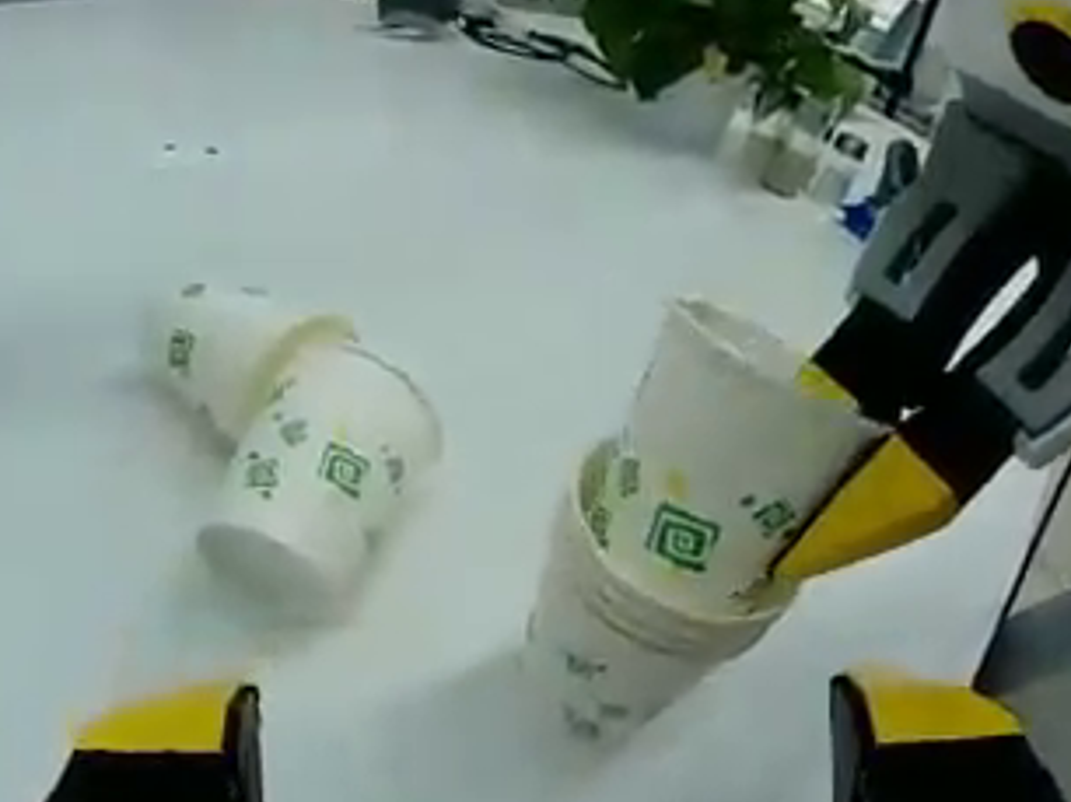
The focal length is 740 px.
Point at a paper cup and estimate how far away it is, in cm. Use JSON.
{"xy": [736, 450], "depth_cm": 16.9}
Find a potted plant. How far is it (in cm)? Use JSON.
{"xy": [687, 1], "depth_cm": 71.8}
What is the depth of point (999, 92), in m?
0.144
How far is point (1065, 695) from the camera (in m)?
0.281
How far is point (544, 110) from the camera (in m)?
0.838
